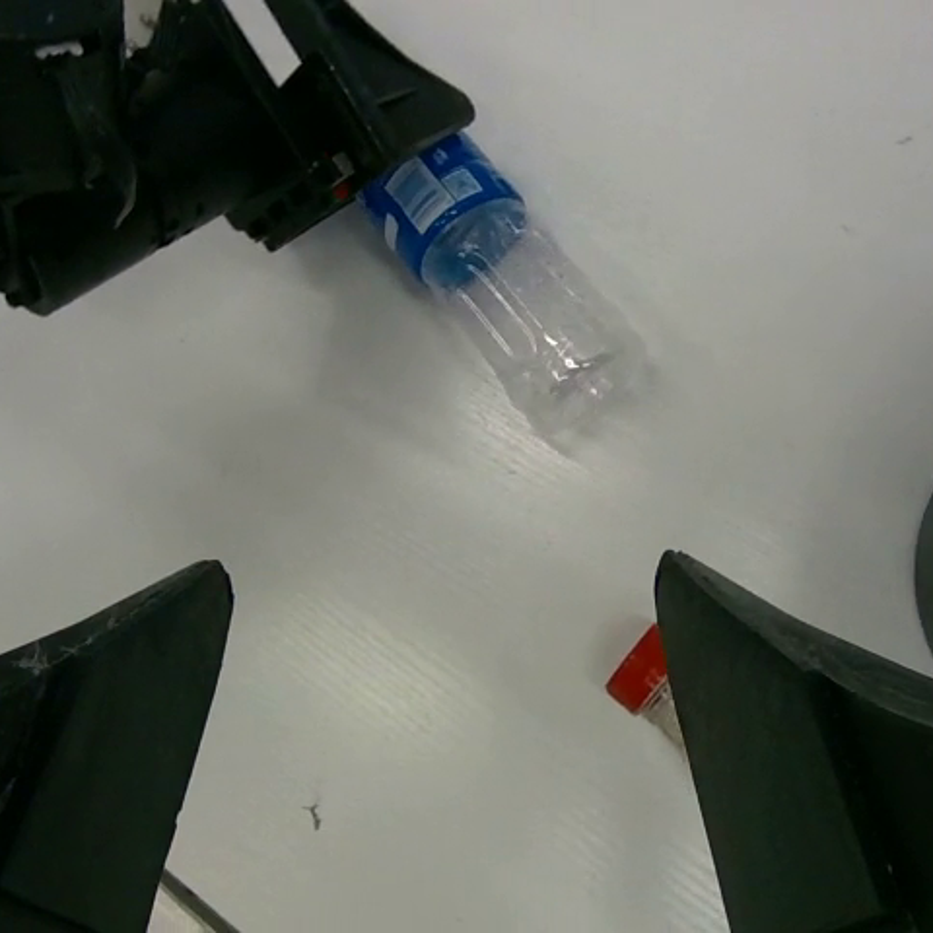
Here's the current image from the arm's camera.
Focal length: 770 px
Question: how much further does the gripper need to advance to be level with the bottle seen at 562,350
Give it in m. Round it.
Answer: Approx. 0.21 metres.

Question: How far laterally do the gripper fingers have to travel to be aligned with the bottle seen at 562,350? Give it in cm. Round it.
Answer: My estimate is 5 centimetres right.

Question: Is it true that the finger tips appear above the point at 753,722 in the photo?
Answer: Yes.

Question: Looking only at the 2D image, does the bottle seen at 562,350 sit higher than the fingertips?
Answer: Yes.

